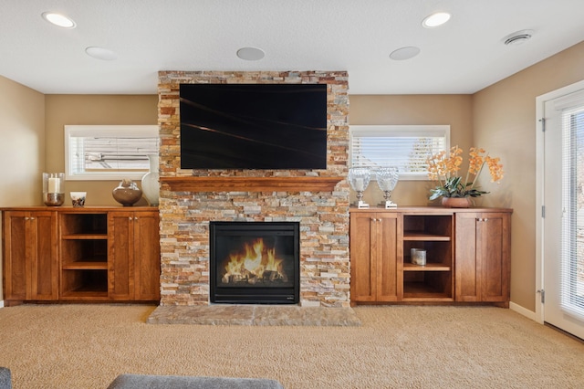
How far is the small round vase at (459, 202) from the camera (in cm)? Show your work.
Opposite edges: (441, 202), (472, 202)
Actual size ~ 34.8 cm
Apparent size = 472 - 441 = 31 px
Focal length ~ 290 px
Depth = focal length * actual size / apparent size = 290 * 34.8 / 31 = 325.5 cm
